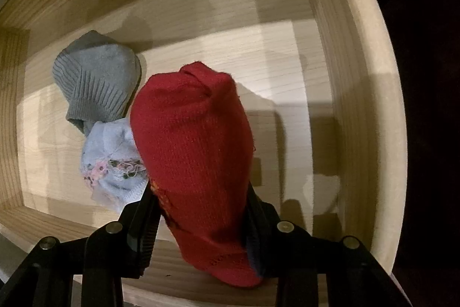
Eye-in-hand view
What's the minimum gripper opening that fits around the red knitted garment located at (190, 125)? Answer in a sentence.
A grasp on the red knitted garment located at (190, 125) requires a jaw opening of about 0.040 m.

Between the red knitted garment located at (190, 125) and the grey ribbed garment located at (95, 71), what's closest to the camera? Answer in a sentence.
Depth-wise, of the red knitted garment located at (190, 125) and the grey ribbed garment located at (95, 71), the nearer is the red knitted garment.

